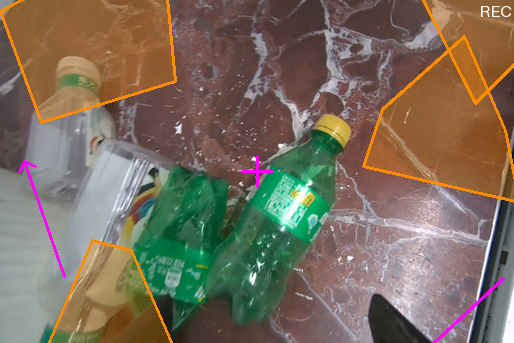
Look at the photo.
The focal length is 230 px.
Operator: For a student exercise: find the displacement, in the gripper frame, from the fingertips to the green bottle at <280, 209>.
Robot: 0.9 centimetres to the right, then 0.2 centimetres up, then 6.7 centimetres forward.
